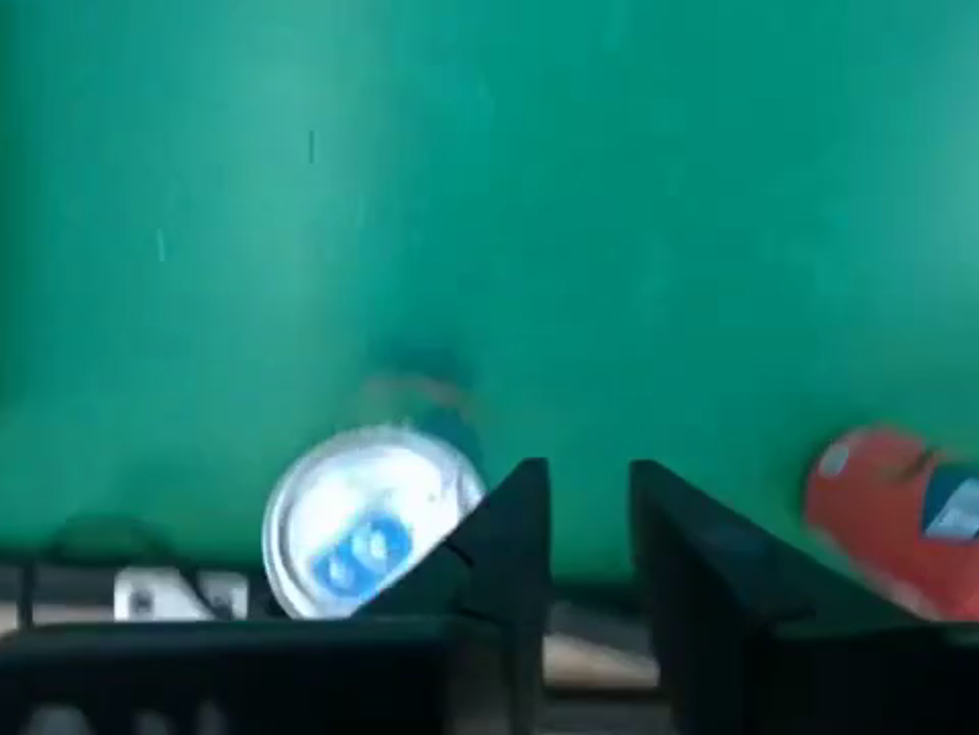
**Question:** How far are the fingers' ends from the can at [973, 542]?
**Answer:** Approximately 7.2 in.

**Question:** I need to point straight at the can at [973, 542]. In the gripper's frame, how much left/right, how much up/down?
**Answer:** Right: 5.5 in, then down: 2.9 in.

